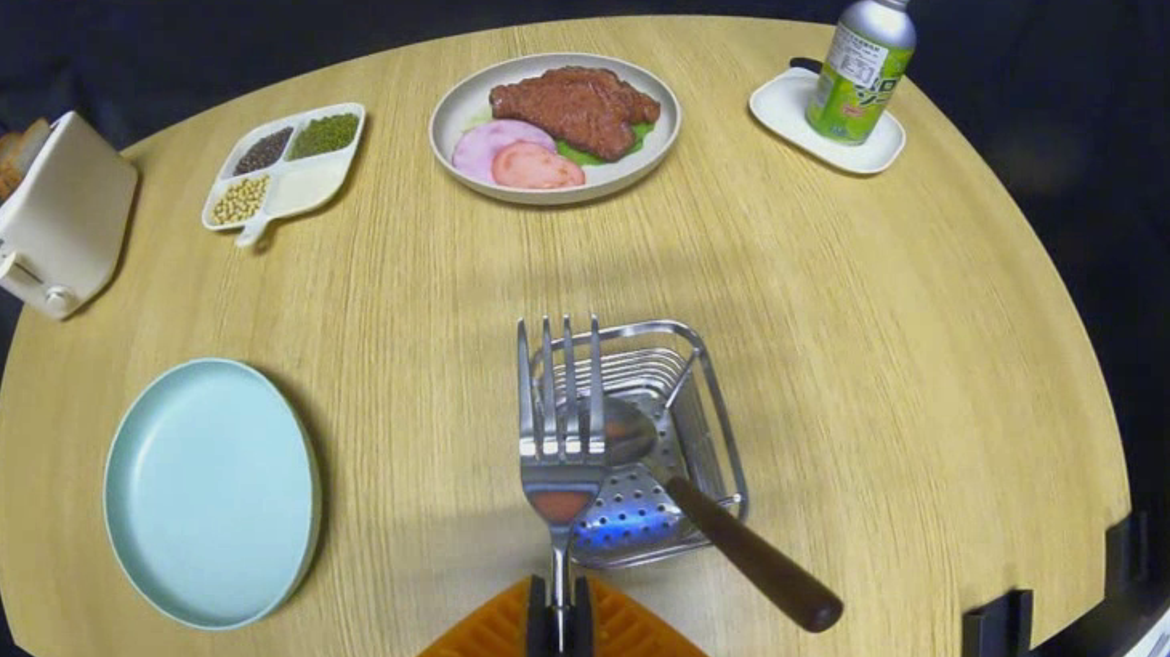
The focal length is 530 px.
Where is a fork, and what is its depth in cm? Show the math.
Location: (552, 468)
Edges: (522, 488), (601, 486)
Size in the image = √((601 − 522)² + (488 − 486)²) = 79 px
Real size ≈ 2.4 cm
Depth = focal length × real size / size in the image = 530 × 2.4 / 79 = 16.1 cm
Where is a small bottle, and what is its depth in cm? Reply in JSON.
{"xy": [872, 48], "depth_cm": 26.3}
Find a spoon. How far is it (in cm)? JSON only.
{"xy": [794, 588], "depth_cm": 8.8}
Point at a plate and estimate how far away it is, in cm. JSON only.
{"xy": [209, 460], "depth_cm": 30.9}
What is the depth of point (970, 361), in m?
0.296
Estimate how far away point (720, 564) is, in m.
0.262
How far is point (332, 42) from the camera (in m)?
0.516
